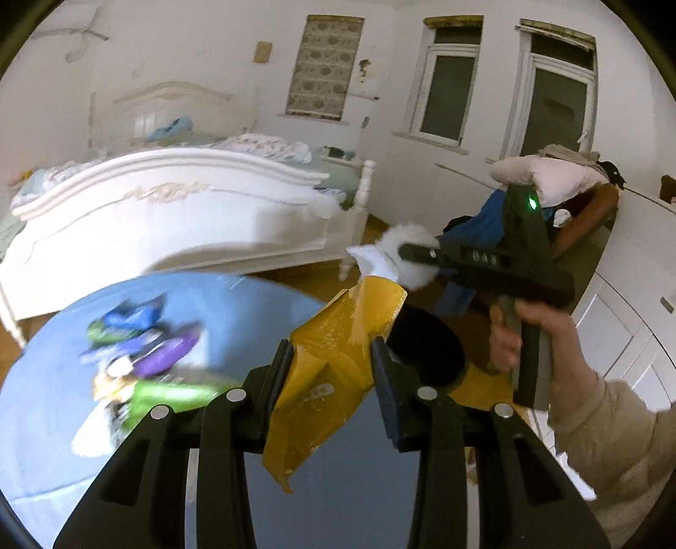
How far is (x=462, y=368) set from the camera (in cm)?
49.2

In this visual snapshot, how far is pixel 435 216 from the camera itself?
1930mm

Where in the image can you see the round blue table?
(51,422)

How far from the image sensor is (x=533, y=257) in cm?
16.8

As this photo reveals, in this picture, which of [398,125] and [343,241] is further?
[398,125]

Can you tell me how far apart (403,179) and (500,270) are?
2.203m

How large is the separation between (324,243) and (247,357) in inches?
42.36

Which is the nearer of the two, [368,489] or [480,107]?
[368,489]

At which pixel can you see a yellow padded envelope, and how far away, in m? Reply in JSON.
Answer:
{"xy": [338, 351], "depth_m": 0.113}

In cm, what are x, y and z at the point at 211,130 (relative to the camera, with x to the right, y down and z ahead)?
(-126.4, -159.9, 218.4)

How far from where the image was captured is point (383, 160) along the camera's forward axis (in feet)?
7.416

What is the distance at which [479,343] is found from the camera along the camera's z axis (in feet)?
3.460

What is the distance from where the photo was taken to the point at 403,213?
7.303ft

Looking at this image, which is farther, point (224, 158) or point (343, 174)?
point (343, 174)

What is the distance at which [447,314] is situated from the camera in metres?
1.103

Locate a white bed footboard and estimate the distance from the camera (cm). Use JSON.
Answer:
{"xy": [169, 211], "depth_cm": 78.2}

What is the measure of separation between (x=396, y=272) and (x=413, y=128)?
2288mm

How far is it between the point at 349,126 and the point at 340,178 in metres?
1.649

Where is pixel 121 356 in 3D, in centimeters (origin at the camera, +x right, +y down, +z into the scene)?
(-23.1, 8.2, 20.8)

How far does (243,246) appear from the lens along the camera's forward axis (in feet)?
3.481
